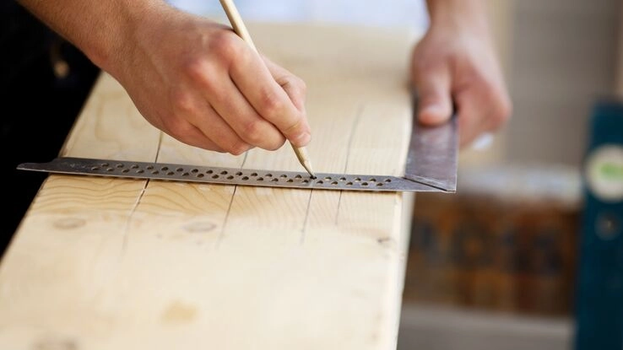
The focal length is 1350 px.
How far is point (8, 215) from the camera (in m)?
1.006
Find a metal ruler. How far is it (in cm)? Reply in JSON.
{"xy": [416, 176], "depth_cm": 86.9}
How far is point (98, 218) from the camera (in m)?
0.803
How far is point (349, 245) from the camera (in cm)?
78.5
